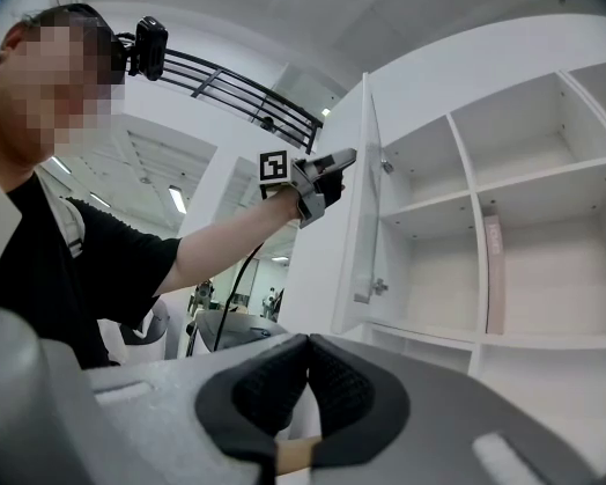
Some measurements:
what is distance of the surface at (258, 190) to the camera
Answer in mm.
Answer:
around 2177 mm
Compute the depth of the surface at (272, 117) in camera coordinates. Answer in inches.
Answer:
around 78.2 in
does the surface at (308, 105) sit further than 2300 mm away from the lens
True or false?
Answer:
true
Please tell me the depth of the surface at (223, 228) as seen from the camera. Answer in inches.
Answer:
around 12.7 in
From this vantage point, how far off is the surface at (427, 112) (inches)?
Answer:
around 28.2 in
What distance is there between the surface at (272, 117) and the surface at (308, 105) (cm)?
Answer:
around 221.4 cm
